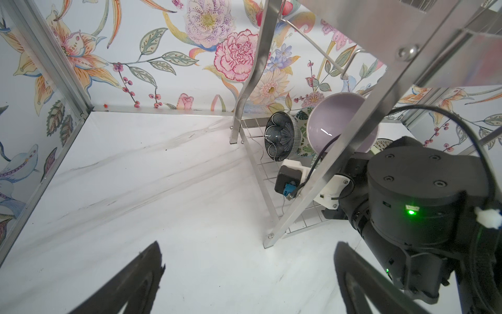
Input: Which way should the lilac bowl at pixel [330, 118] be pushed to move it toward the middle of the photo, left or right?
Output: left
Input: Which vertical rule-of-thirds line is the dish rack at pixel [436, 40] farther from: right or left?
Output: left
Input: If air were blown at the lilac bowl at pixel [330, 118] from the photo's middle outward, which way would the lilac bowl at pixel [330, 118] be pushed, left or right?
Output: right
